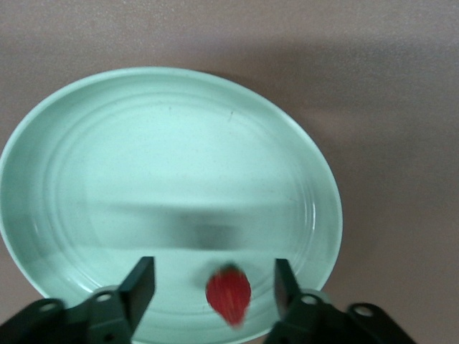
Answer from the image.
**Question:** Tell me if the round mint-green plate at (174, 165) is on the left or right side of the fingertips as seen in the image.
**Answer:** left

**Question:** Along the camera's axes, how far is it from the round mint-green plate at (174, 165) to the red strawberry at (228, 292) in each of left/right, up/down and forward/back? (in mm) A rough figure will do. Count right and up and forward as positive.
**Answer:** +32, -86, +24

